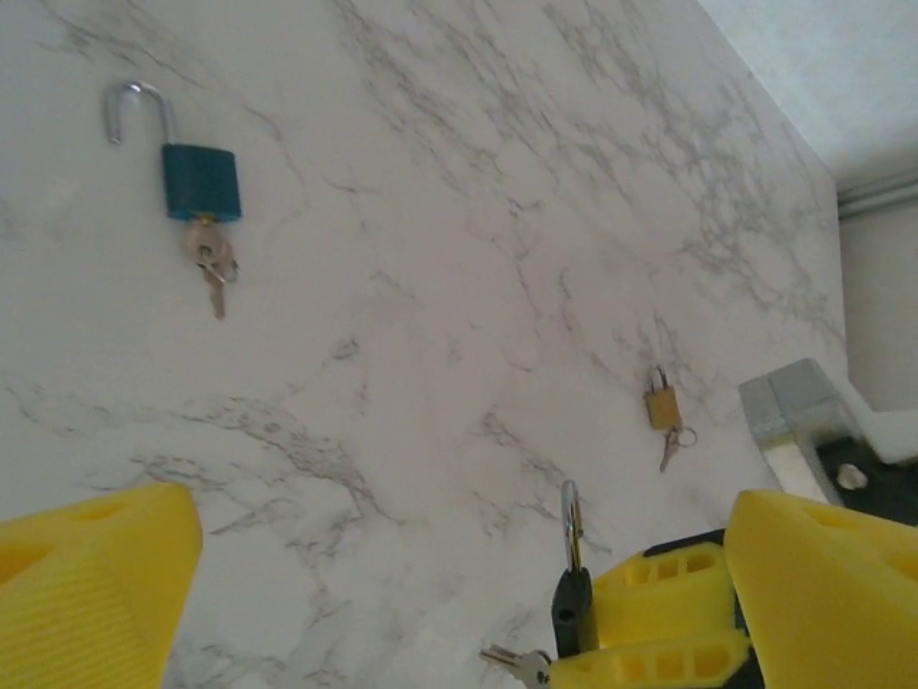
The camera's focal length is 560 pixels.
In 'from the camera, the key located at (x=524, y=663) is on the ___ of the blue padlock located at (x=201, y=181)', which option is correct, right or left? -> Right.
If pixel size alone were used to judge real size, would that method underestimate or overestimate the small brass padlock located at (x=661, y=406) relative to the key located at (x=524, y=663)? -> Underestimate.
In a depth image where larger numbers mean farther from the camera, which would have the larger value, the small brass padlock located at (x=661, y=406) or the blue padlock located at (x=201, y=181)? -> The small brass padlock.
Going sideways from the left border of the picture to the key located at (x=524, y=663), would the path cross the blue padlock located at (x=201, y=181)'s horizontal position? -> Yes.
